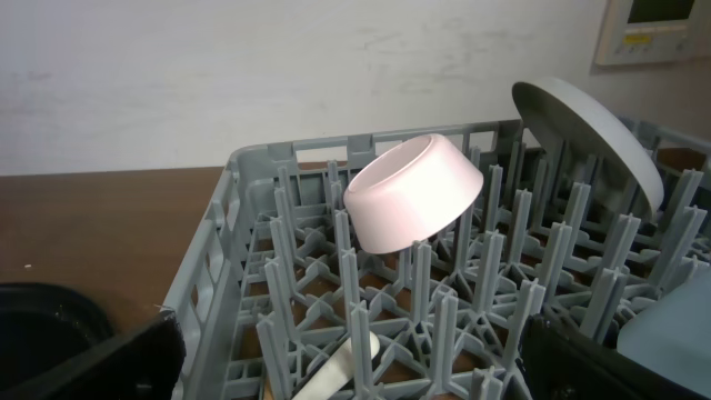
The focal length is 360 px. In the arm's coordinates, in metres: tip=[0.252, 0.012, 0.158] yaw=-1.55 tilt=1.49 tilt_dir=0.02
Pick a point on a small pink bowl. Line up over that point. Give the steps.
Small pink bowl: at (417, 193)
Going straight down, the gripper lands: below the image
Gap right in the image ≈ 0.043 m
Gap up in the image ≈ 0.165 m
Image right, in the arm's axes = (cos(yaw), sin(yaw)) = (cos(-1.55), sin(-1.55)) = (0.021, -1.000)
Image up, in the arm's axes = (-sin(yaw), cos(yaw)) = (1.000, 0.021)
Move = gap right × image right + gap up × image up = 0.043 × (0.021, -1.000) + 0.165 × (1.000, 0.021) = (0.166, -0.040) m
New position = tip + move = (0.252, 0.012) + (0.166, -0.040) = (0.418, -0.028) m
Distance to move = √(0.166² + (-0.040)²) = 0.171 m
Already lined up (within 0.02 m)? 0.171 ≥ 0.02, so no
